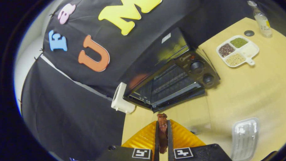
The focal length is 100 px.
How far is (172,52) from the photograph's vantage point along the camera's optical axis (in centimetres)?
25.6

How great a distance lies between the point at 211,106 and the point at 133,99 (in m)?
0.305

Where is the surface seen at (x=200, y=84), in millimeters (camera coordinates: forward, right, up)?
(277, 181, -13)

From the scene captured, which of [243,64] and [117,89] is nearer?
[243,64]

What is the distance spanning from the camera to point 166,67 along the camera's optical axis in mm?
253

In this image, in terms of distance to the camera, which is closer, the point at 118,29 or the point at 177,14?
the point at 177,14

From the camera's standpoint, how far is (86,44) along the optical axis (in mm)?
644

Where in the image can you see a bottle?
[262,21]

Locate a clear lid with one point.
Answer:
(244, 139)

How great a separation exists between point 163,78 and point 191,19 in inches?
17.32

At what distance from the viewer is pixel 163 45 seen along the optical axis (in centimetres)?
35.3

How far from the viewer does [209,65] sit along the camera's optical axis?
0.708ft

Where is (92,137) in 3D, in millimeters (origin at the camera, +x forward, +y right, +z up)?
(650, -485, -553)

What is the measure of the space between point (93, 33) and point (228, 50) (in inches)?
32.35

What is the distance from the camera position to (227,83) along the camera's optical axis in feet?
0.820

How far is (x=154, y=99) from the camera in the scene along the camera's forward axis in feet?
1.512

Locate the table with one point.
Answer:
(272, 92)

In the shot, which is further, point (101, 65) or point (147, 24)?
point (101, 65)

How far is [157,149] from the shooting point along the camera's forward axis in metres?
0.070

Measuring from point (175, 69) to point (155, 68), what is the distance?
213mm
